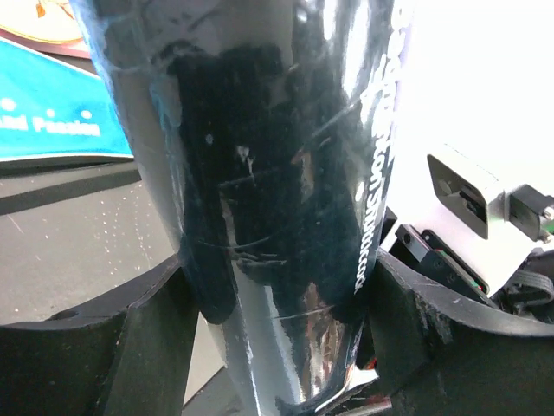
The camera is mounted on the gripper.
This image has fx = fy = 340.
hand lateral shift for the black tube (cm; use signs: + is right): -0.5
